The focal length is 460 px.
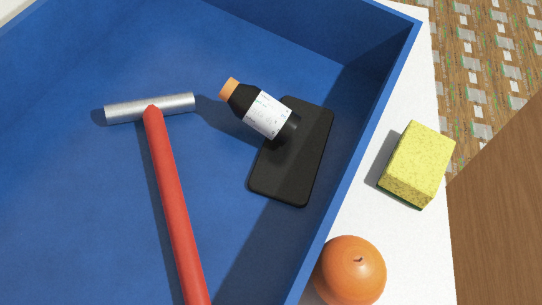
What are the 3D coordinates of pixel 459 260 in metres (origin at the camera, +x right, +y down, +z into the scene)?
(0.470, 0.268, 1.141)

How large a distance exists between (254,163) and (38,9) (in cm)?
30.1

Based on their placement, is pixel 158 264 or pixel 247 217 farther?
pixel 247 217

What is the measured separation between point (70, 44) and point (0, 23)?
0.467 ft

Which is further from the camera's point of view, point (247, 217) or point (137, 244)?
point (247, 217)

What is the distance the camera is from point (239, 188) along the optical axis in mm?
557

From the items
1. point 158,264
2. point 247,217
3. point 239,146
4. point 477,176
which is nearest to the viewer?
point 158,264

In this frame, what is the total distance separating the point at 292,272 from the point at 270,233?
51 mm

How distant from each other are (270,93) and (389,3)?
1.033ft

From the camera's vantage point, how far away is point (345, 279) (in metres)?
0.448

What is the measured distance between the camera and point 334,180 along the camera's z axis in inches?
22.96

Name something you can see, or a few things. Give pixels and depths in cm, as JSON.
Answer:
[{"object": "phone", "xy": [295, 158], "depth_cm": 58.2}, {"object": "sponge", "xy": [416, 165], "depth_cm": 56.9}, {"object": "hammer", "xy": [169, 184], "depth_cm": 51.7}, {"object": "bottle", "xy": [260, 110], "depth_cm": 55.1}]

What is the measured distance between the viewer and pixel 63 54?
586 mm

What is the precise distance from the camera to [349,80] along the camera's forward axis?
682mm

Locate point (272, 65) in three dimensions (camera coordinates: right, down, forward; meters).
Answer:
(0.003, -0.129, 0.676)

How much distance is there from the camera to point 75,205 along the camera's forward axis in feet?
1.687

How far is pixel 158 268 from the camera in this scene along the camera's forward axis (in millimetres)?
490

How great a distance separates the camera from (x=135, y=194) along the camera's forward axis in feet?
1.747
